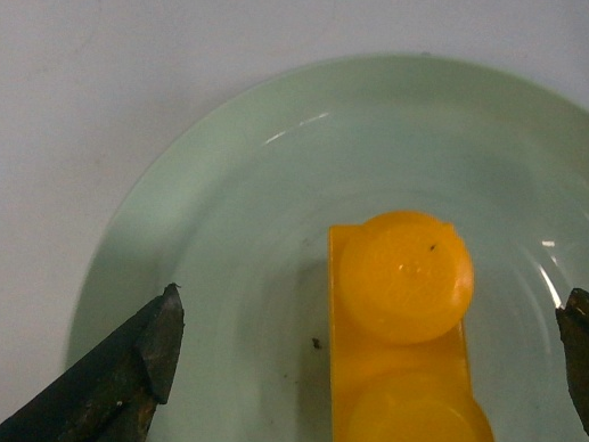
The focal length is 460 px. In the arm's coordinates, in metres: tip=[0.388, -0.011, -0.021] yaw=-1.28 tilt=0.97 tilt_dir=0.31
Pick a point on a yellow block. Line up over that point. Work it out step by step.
Yellow block: pixel (403, 349)
Going straight down, the gripper lands at: (366, 316)
Gap right in the picture ~ 0.007 m
Gap up in the picture ~ -0.008 m
Picture right, in the arm's axes = (cos(yaw), sin(yaw)) = (cos(-1.28), sin(-1.28)) = (0.287, -0.958)
Picture up, in the arm's axes = (-sin(yaw), cos(yaw)) = (0.958, 0.287)
Move = gap right * picture right + gap up * picture up = 0.007 * (0.287, -0.958) + (-0.008) * (0.958, 0.287) = (-0.006, -0.009) m
New position = tip + move = (0.388, -0.011) + (-0.006, -0.009) = (0.382, -0.020) m
Length of the move = sqrt((-0.006)**2 + (-0.009)**2) = 0.011 m
Lined up before the move (within 0.02 m)? 0.011 < 0.02, so yes
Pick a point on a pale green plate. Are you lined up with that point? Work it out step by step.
Pale green plate: pixel (239, 187)
Going straight down, the gripper lands at: (366, 316)
Gap right in the picture ~ -0.037 m
Gap up in the picture ~ 0.051 m
Picture right, in the arm's axes = (cos(yaw), sin(yaw)) = (cos(-1.28), sin(-1.28)) = (0.287, -0.958)
Picture up, in the arm's axes = (-sin(yaw), cos(yaw)) = (0.958, 0.287)
Move = gap right * picture right + gap up * picture up = -0.037 * (0.287, -0.958) + 0.051 * (0.958, 0.287) = (0.038, 0.050) m
New position = tip + move = (0.388, -0.011) + (0.038, 0.050) = (0.426, 0.039) m
Length of the move = sqrt(0.038**2 + 0.050**2) = 0.063 m
Lined up (within 0.02 m)? 0.063 >= 0.02, so no
